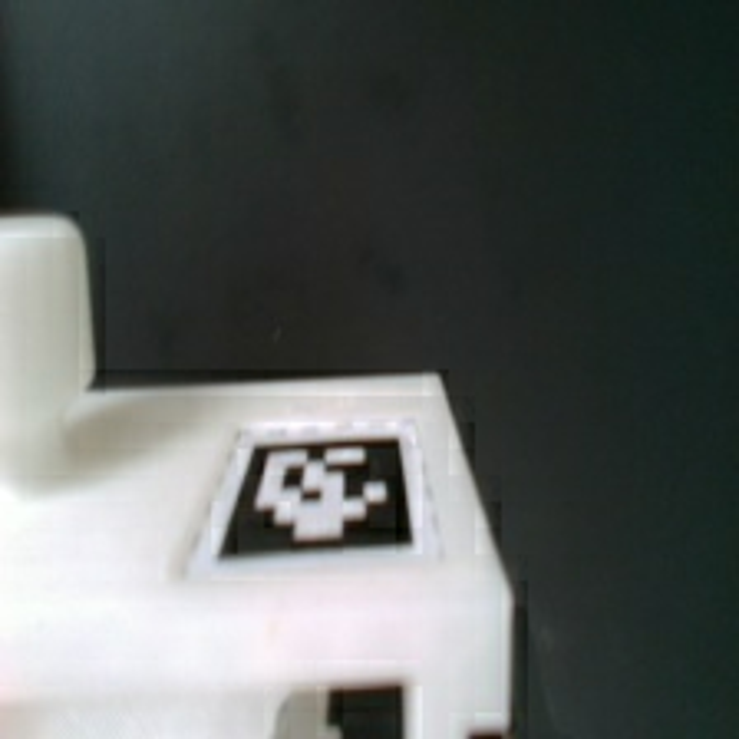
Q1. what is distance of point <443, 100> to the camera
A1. about 5.9 inches

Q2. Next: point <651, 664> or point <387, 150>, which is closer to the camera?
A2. point <387, 150>

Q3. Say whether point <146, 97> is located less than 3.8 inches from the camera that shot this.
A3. no

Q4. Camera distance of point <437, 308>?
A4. about 6.2 inches

